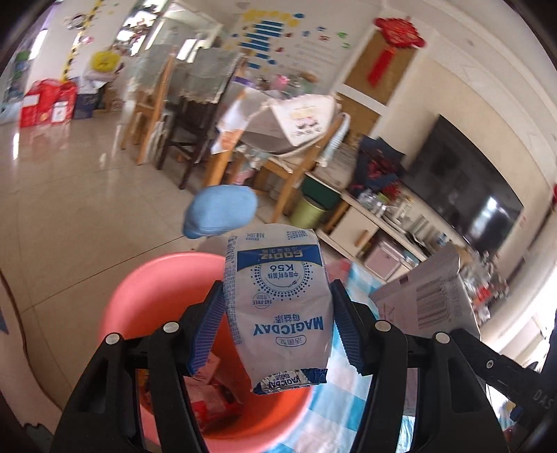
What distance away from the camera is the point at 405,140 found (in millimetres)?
1394

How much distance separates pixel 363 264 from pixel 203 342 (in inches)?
60.66

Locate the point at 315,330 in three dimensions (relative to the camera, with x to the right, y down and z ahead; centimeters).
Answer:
(1.7, 4.8, 9.4)

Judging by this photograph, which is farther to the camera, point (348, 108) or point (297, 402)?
point (348, 108)

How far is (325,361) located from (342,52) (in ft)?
7.07

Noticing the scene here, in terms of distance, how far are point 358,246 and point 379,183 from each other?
487 millimetres

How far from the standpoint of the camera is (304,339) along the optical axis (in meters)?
0.09

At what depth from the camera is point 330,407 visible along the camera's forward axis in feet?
0.64

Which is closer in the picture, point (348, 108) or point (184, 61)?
point (184, 61)

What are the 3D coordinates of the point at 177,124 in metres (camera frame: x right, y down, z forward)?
(-0.710, -0.738, 1.232)

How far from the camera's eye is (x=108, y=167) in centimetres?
110.0

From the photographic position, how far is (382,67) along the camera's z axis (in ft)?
4.12

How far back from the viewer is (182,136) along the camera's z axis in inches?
54.46

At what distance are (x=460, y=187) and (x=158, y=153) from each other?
246.2cm

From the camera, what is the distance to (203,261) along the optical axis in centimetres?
24.8

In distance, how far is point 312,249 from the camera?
0.12 metres

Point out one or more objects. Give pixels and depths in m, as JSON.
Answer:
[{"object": "green bin", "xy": [310, 211], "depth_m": 1.599}, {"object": "pink bucket", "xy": [139, 289], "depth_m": 0.183}, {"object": "white bag", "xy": [428, 300], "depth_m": 0.115}, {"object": "blue stool cushion", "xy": [221, 214], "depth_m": 0.507}]

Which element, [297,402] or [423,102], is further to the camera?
[423,102]
